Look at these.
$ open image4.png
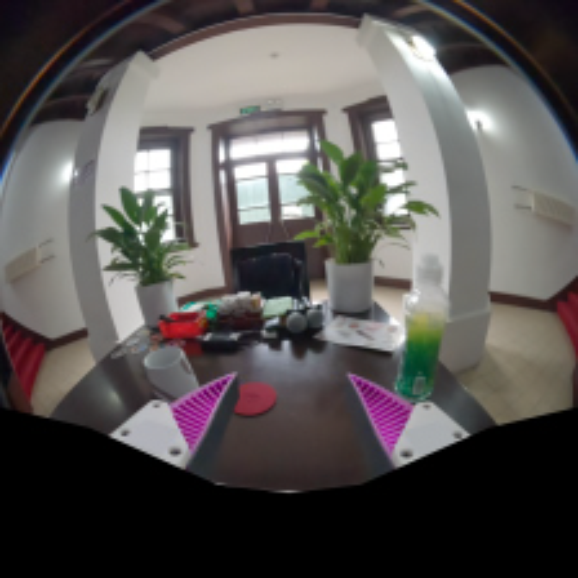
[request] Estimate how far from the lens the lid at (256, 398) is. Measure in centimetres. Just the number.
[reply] 34.6
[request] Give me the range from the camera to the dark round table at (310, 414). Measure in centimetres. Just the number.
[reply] 30.5
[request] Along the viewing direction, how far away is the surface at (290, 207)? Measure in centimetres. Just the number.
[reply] 353.5
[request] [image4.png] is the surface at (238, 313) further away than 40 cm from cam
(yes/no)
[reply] Yes
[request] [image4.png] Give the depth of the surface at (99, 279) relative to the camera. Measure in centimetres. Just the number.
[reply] 100.2
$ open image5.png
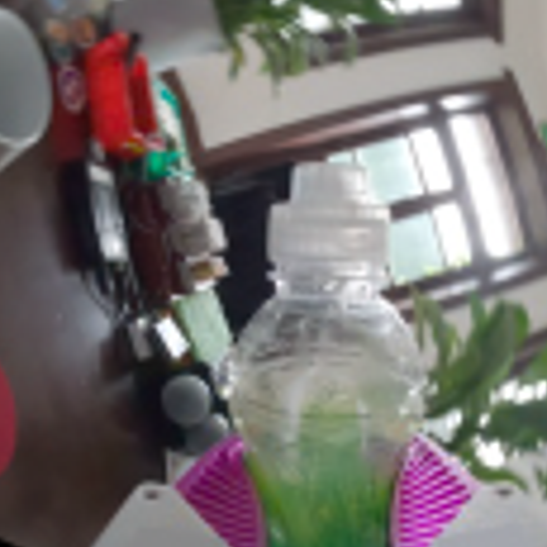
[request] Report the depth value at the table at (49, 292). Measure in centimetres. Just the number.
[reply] 29.7
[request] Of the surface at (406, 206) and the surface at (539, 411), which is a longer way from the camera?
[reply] surface at (406, 206)
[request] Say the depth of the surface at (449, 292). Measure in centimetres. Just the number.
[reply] 326.4
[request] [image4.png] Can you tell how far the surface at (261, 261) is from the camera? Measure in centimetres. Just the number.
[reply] 116.8
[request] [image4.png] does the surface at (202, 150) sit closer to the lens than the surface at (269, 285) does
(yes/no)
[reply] No
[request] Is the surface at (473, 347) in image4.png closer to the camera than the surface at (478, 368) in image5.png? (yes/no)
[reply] No
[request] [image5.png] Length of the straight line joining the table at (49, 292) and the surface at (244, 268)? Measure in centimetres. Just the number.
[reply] 72.0
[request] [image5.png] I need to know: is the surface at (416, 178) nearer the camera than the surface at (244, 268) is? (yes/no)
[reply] No
